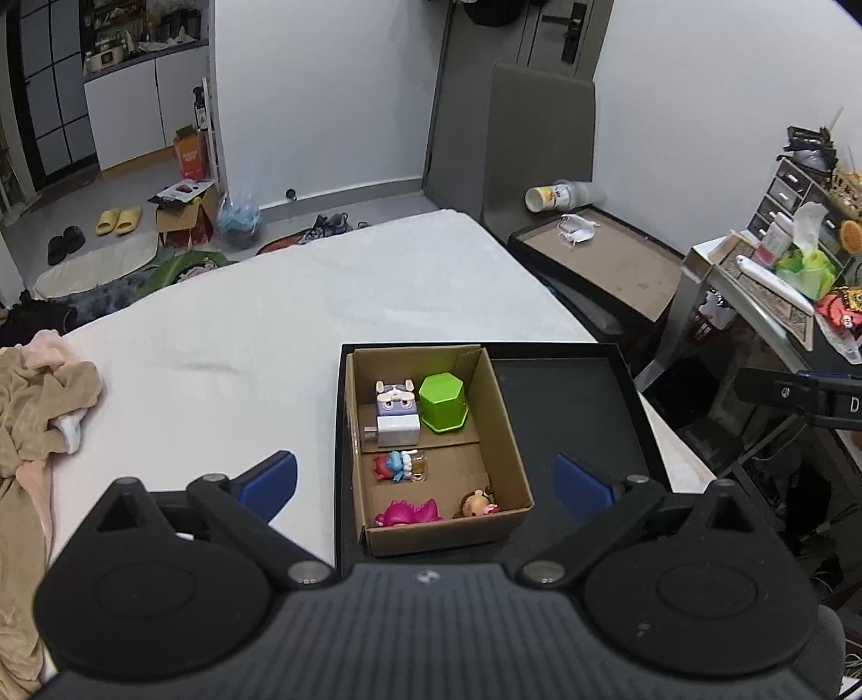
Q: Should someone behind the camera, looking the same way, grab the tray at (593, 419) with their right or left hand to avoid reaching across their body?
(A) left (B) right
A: (B) right
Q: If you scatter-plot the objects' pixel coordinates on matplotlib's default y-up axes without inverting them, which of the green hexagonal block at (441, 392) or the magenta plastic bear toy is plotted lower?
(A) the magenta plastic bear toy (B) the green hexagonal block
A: (B) the green hexagonal block
